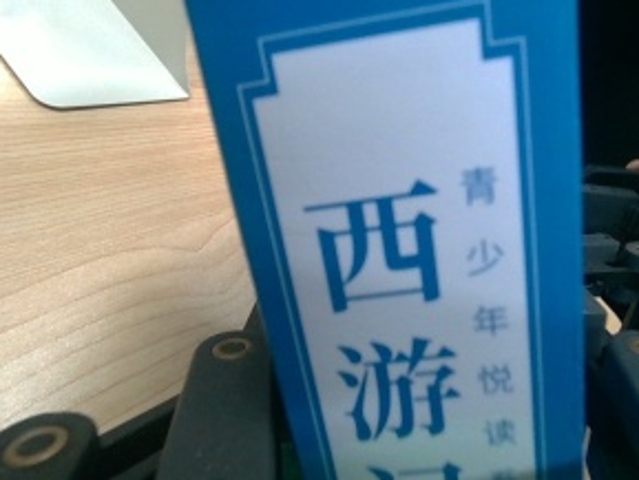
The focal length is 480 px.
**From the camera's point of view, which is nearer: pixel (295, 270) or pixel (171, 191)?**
pixel (295, 270)

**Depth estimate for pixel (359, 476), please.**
6.6 cm

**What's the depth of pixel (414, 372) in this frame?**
5.8 cm

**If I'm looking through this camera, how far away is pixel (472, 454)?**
6.1 cm

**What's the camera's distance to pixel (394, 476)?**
6.5 cm

